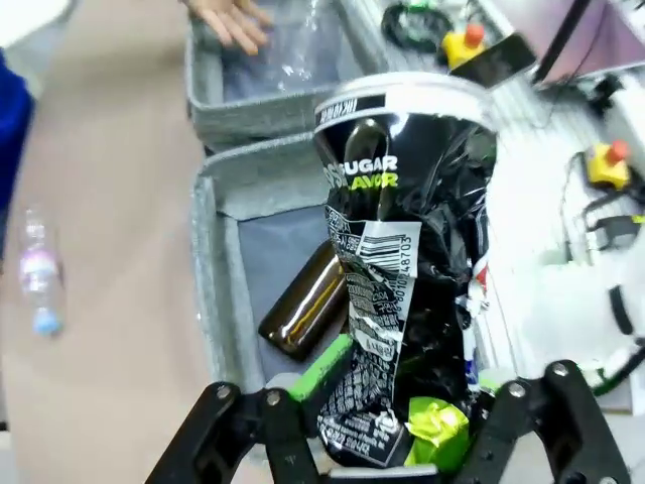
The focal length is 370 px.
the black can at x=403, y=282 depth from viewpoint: 0.105 meters.
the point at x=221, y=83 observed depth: 0.463 meters.
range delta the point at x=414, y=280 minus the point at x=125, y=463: -0.215 meters.
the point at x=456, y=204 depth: 0.099 meters.
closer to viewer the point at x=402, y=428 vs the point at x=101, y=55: The point at x=402, y=428.
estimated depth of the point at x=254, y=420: 0.107 meters.
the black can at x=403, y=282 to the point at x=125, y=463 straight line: 0.402 meters.
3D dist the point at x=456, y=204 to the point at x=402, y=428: 0.071 meters.
